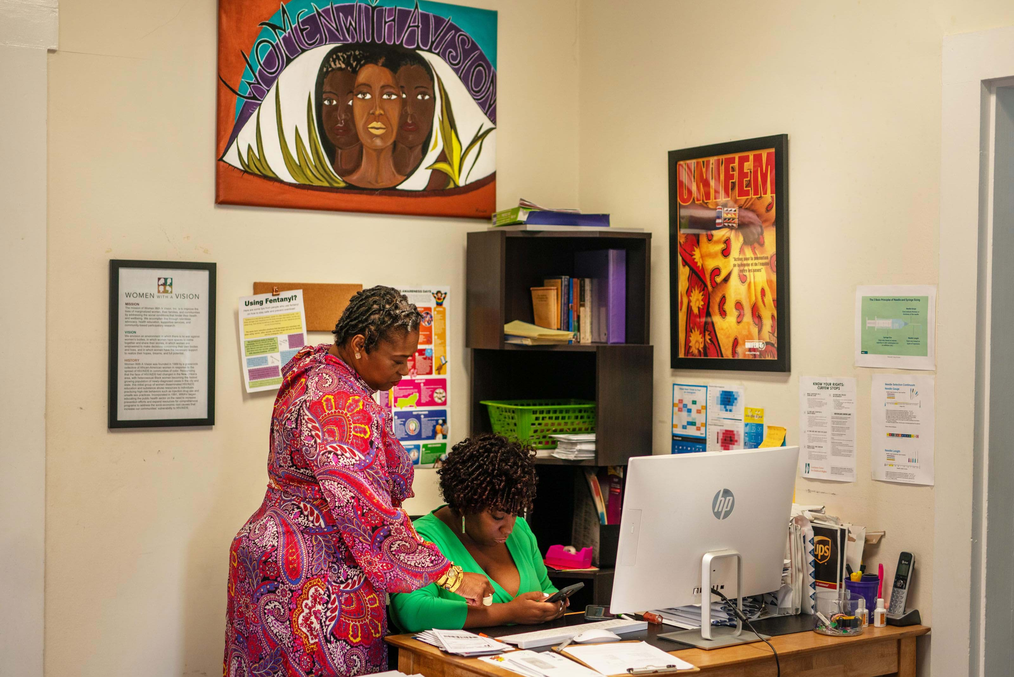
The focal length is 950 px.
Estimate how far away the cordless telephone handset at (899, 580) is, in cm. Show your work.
Endpoints: (908, 552), (894, 616)
True span ≈ 16.8 cm
Span in the image = √((908 − 894)² + (616 − 552)²) = 66 px
Distance from the camera = focal length × true span / span in the image = 950 × 16.8 / 66 = 241.8 cm
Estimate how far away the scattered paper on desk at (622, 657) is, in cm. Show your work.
Endpoints: (563, 649), (698, 670)
True span ≈ 30.9 cm
Span in the image = √((698 − 563)² + (670 − 649)²) = 137 px
Distance from the camera = focal length × true span / span in the image = 950 × 30.9 / 137 = 214.3 cm
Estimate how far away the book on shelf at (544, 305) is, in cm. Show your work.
Endpoints: (544, 286), (547, 328)
True span ≈ 14.3 cm
Span in the image = √((547 − 544)² + (328 − 286)²) = 42 px
Distance from the camera = focal length × true span / span in the image = 950 × 14.3 / 42 = 323.5 cm
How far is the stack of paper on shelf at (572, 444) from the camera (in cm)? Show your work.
Endpoints: (550, 436), (596, 434)
True span ≈ 14.6 cm
Span in the image = √((596 − 550)² + (436 − 434)²) = 46 px
Distance from the camera = focal length × true span / span in the image = 950 × 14.6 / 46 = 301.5 cm
